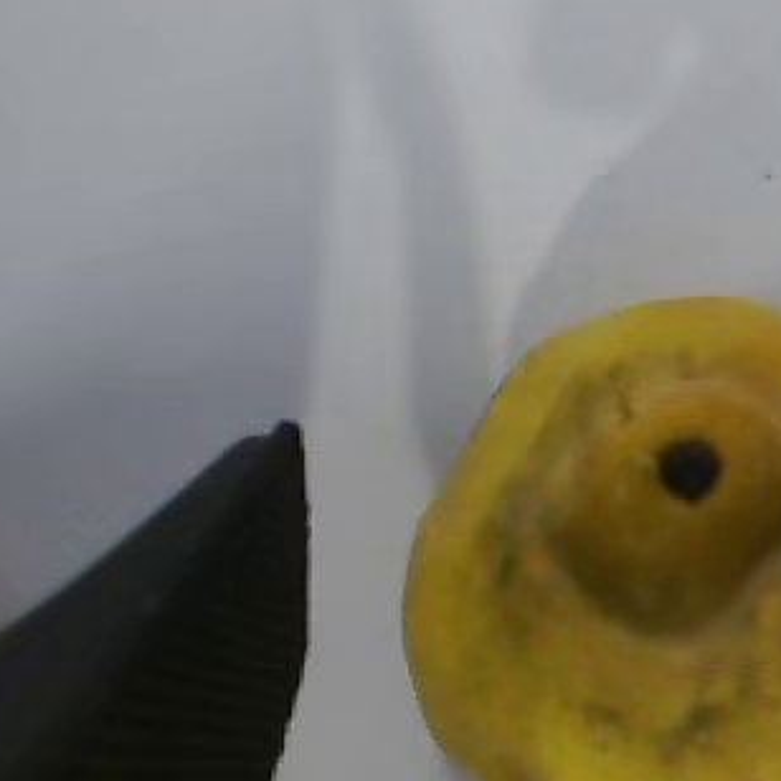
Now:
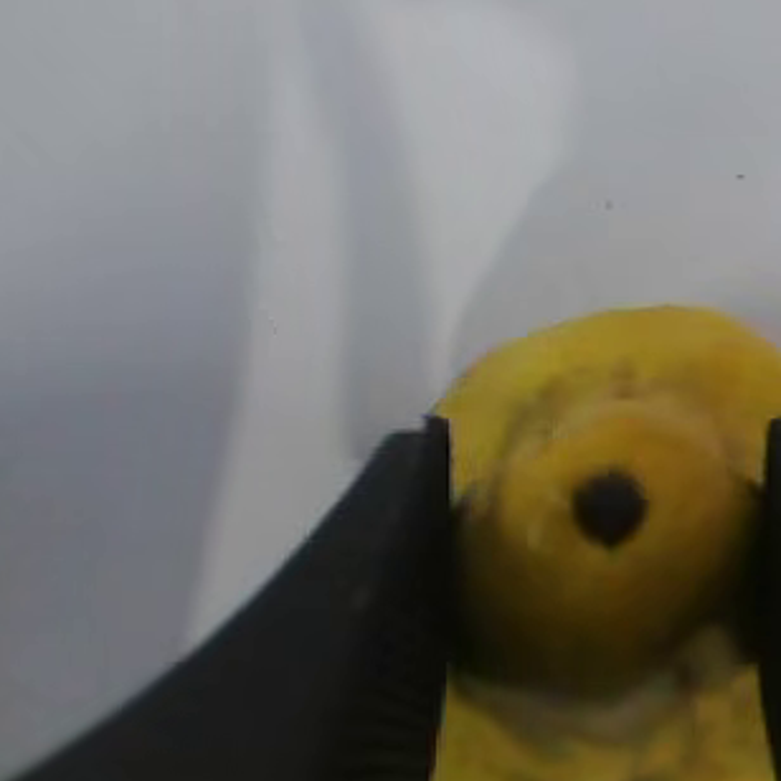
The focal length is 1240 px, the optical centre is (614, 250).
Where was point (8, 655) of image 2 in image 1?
hidden
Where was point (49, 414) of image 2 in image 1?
[132, 402]
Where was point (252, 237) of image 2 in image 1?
[317, 236]
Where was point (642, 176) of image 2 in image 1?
[677, 175]
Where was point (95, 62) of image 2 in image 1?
[167, 77]
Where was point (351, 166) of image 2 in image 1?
[407, 170]
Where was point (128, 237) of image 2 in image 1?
[202, 238]
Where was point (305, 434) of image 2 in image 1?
[370, 417]
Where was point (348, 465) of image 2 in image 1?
[411, 444]
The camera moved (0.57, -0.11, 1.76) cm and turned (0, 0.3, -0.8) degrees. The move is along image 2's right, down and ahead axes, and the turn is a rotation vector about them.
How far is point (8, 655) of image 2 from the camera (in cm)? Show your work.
Same point in image 1: hidden, so can't triangulate
Estimated depth ≈ 20.9 cm
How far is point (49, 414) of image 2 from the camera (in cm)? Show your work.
Same point in image 1: (132, 402)
Lens distortion: small
Corrected for the turn = (132, 402) rotated by (0, -0.3, 0.8) degrees = (122, 396)
Shift in x = 122 − 49 = 73 px
Pixels from centre = 122 − 614 = -492 px
Depth = (focal length × move right − pixels from centre × move ahead) / shift = (1240 × 0.57 − (-492) × 1.76) / 73 = (706.8 − (-865.92)) / 73 = 1572.72 / 73 = 21.5 cm
